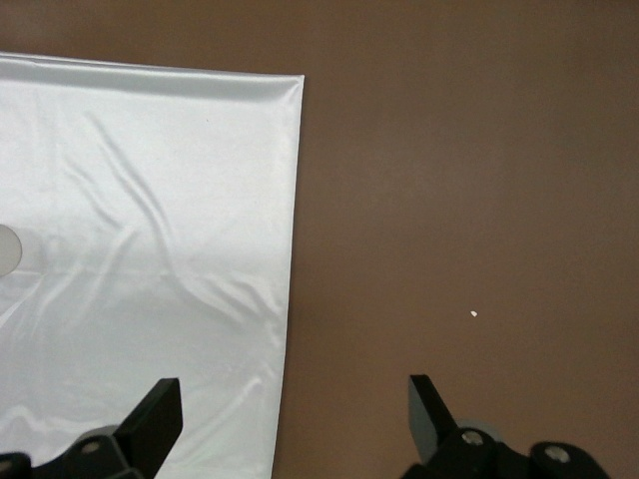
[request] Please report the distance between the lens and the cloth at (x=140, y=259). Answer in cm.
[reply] 63.7 centimeters
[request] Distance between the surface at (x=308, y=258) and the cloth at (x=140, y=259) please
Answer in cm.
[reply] 27.8 centimeters
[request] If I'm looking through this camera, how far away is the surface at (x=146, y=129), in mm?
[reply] 619 millimeters
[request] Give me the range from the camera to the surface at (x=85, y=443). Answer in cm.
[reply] 10.3 centimeters
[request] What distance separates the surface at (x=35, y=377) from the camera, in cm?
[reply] 65.8 centimeters
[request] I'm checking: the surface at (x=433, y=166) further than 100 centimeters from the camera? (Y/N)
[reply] N
